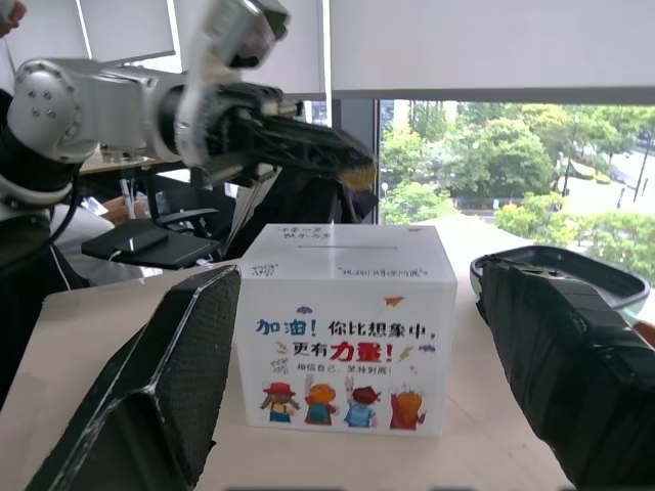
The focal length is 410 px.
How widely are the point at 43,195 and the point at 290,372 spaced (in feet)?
0.77

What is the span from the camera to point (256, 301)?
296mm

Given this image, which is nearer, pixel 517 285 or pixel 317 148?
pixel 517 285

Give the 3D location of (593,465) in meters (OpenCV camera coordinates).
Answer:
(0.044, 0.036, 0.064)

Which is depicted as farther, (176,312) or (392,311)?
(392,311)

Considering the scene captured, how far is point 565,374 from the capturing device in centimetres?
6.8

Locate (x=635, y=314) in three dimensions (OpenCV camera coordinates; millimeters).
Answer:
(315, 71, 396)

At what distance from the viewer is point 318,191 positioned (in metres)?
0.82

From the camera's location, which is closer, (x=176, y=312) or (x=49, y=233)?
(x=176, y=312)

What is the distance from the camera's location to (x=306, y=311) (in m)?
0.29

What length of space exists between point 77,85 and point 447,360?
31.3 cm

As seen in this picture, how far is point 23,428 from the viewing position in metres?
0.35

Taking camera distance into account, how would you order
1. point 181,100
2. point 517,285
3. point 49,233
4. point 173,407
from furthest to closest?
point 49,233
point 181,100
point 517,285
point 173,407

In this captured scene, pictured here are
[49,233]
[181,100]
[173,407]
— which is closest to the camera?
[173,407]

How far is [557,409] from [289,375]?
26.9cm

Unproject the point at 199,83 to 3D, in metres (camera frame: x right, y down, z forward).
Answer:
(-0.070, -0.093, 0.231)

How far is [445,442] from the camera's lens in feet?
1.05

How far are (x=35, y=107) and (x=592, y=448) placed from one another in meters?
0.32

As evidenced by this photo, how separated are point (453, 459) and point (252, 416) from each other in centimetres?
16.5

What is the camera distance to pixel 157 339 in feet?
0.21

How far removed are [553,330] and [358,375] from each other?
25.4 centimetres

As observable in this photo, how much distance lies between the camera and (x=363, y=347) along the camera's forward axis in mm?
298

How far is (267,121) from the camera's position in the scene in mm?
242
